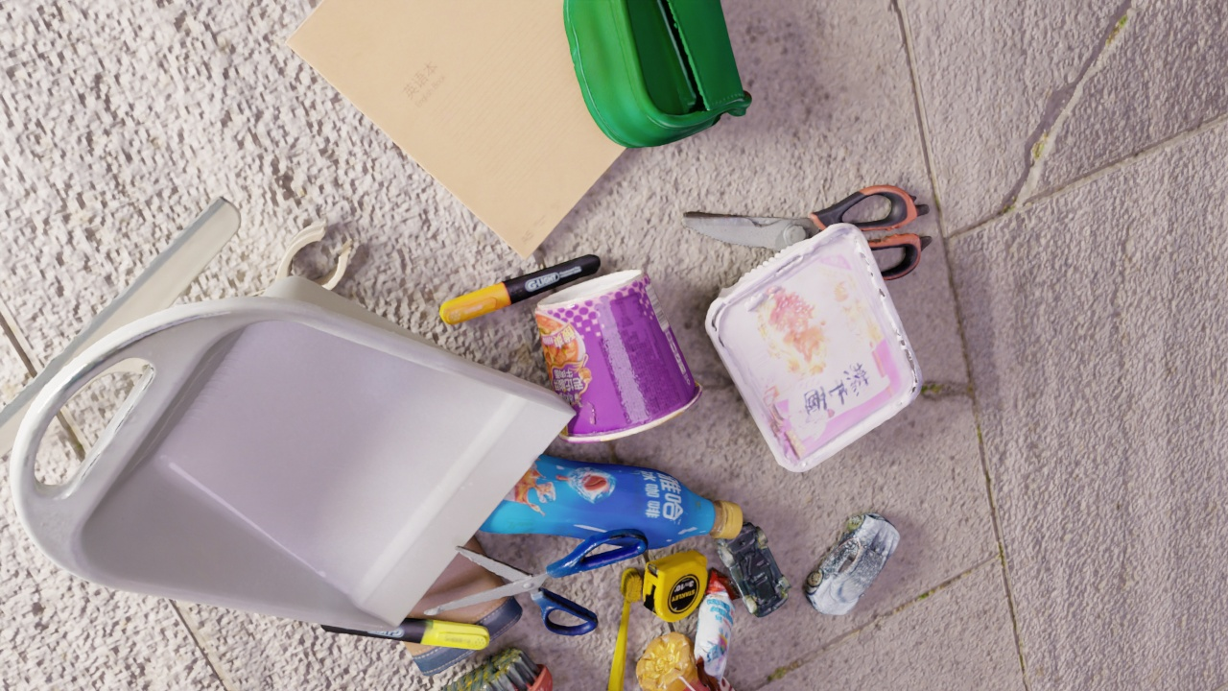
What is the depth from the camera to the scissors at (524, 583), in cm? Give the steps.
Opposite edges: (427, 613), (646, 542)
Real size parallel to the image plane: about 17.2 cm
Size in the image = sqrt((646 - 427)^2 + (613 - 542)^2) = 230 px
Focal length: about 880 px
Depth = focal length * real size / size in the image = 880 * 17.2 / 230 = 65.8 cm
